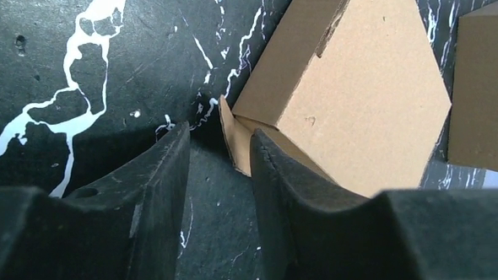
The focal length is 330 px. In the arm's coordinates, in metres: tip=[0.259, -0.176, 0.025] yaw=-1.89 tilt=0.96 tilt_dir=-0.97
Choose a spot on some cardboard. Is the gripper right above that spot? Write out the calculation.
Cardboard: pixel (344, 87)
Where the gripper would land: (201, 129)
Error right in the image ≈ 0.069 m
Error up in the image ≈ 0.018 m
Image right, in the arm's axes = (cos(yaw), sin(yaw)) = (cos(-1.89), sin(-1.89)) = (-0.314, -0.949)
Image up, in the arm's axes = (-sin(yaw), cos(yaw)) = (0.949, -0.314)
Move = error right × image right + error up × image up = 0.069 × (-0.314, -0.949) + 0.018 × (0.949, -0.314) = (-0.005, -0.071) m
Target = tip + move = (0.259, -0.176) + (-0.005, -0.071) = (0.254, -0.247) m
Distance to move = √((-0.005)² + (-0.071)²) = 0.071 m
Lined up (within 0.02 m)? 0.071 ≥ 0.02, so no
